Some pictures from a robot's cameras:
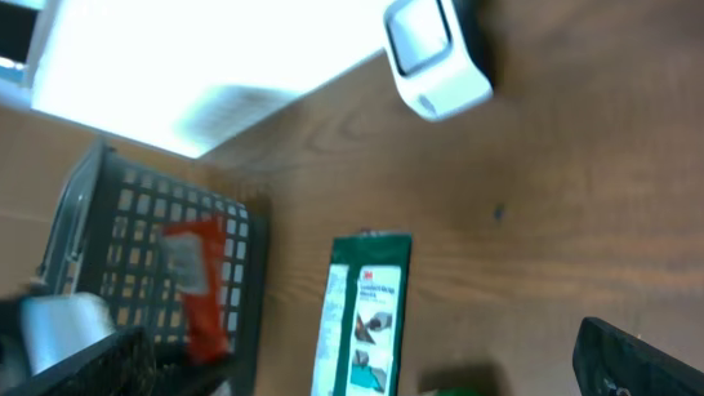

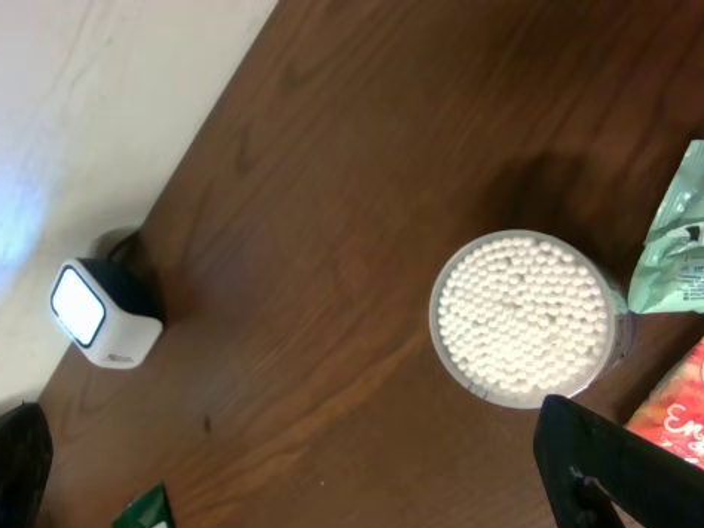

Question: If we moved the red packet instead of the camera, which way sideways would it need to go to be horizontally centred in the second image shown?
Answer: left

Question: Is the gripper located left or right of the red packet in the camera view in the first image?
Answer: right

